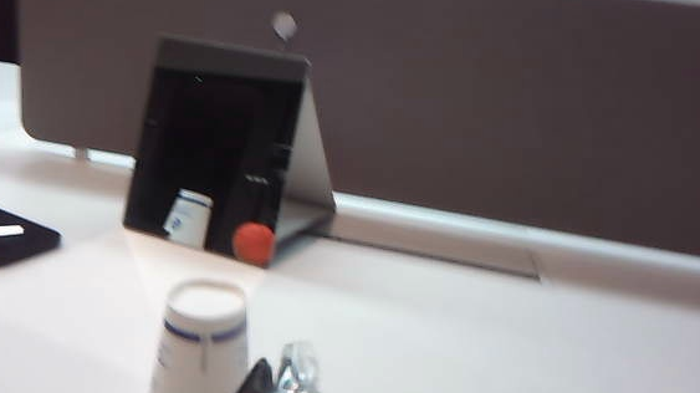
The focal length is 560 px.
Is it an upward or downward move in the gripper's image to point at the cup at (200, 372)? down
